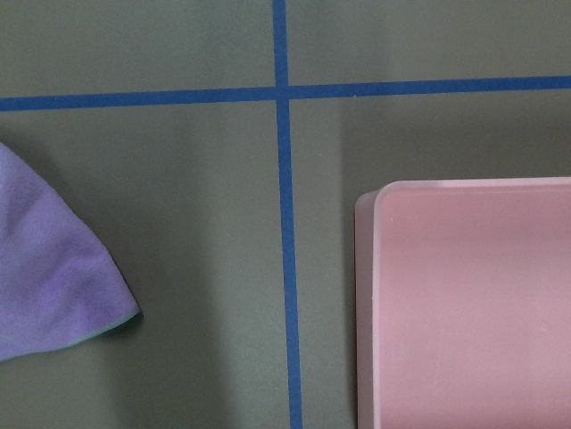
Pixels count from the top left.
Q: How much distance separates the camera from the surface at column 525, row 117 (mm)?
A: 328 millimetres
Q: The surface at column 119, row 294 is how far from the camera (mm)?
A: 310 millimetres
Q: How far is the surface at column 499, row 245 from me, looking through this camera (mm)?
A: 333 millimetres
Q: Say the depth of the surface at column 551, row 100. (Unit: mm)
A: 328 millimetres
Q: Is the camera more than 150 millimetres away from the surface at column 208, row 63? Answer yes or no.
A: yes
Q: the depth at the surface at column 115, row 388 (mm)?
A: 335 millimetres
